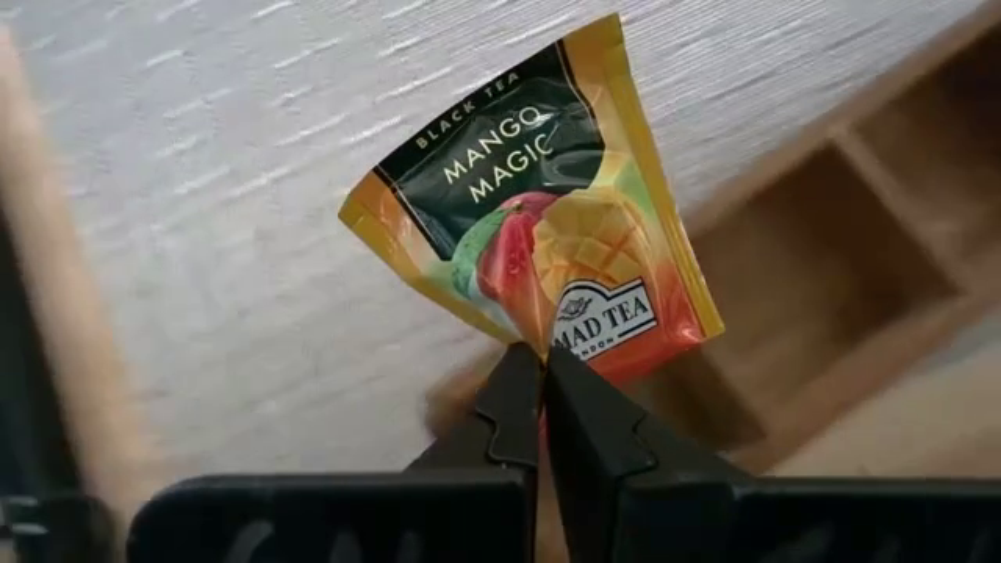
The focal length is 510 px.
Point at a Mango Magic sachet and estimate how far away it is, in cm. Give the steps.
Location: (512, 210)
Edge pixels: (468, 97), (620, 383)
Apparent span = √((620 − 468)² + (383 − 97)²) = 324 px
True span ≈ 7.0 cm
Distance from the camera = focal length × true span / apparent span = 510 × 7.0 / 324 = 11.0 cm
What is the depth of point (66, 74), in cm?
23.4
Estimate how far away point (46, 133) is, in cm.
23.0
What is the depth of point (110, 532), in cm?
20.1
